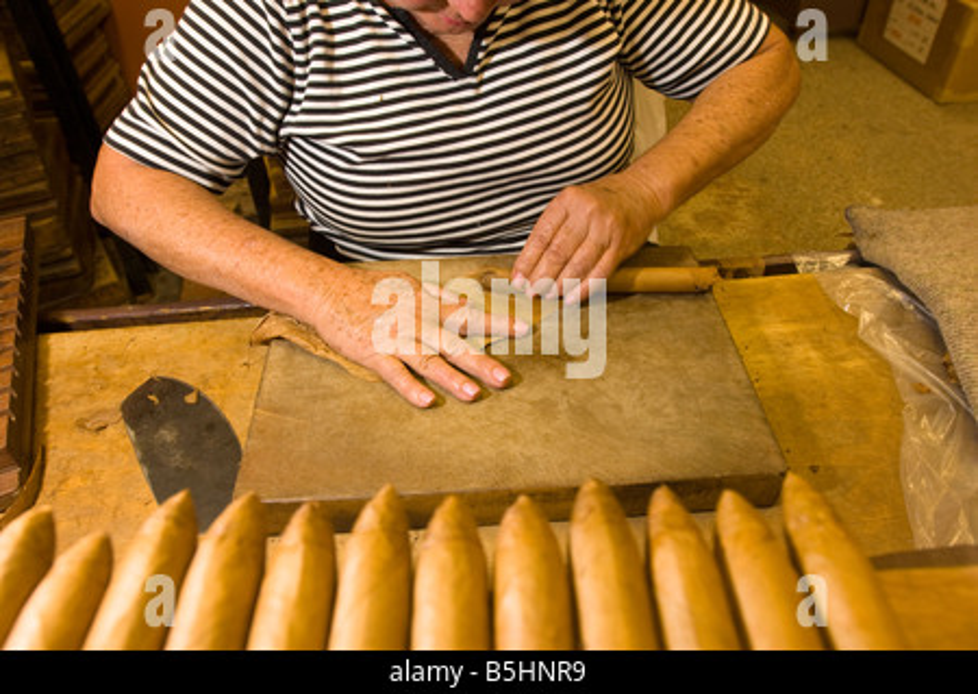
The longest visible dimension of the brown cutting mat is 38.0 centimeters.
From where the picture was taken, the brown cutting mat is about 71.6 centimeters away.
